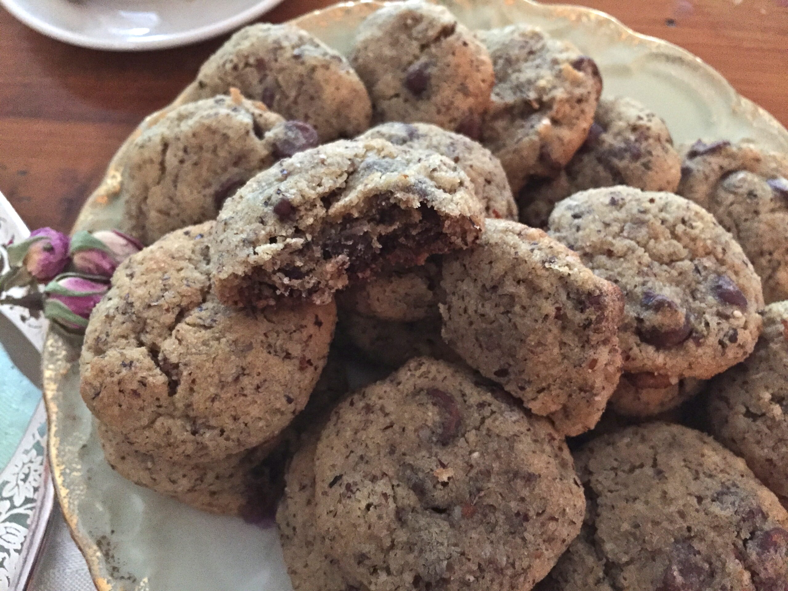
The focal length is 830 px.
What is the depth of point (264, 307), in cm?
17.6
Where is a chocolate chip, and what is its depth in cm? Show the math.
Location: (666, 335)
Edge pixels: (640, 339), (691, 331)
Size in the image = sqrt((691 - 640)^2 + (339 - 331)^2) = 52 px
Physical size ≈ 1.1 cm
Depth = focal length * physical size / size in the image = 830 * 1.1 / 52 = 17.6 cm
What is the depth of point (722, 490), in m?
0.174
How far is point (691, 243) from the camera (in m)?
0.187
